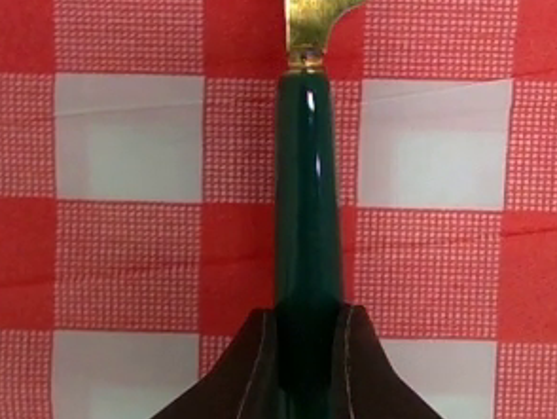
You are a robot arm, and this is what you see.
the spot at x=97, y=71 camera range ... 15.7cm
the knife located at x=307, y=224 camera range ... 13.8cm
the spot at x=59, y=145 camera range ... 16.0cm
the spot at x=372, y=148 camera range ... 15.6cm
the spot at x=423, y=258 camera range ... 15.8cm
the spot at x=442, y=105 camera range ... 15.4cm
